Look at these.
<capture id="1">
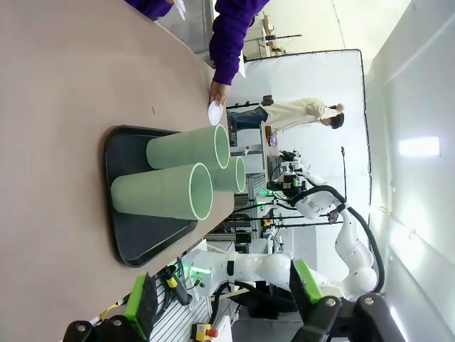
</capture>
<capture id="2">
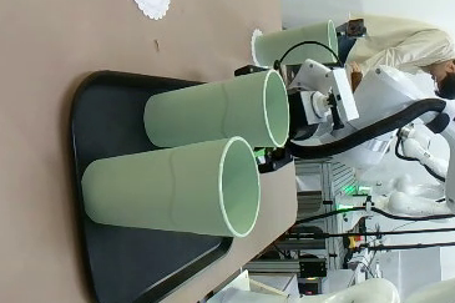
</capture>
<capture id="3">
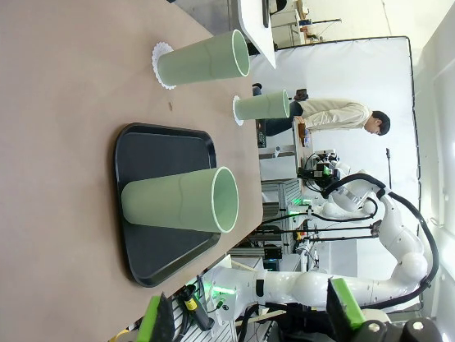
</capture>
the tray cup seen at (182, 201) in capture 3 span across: 7.3 centimeters
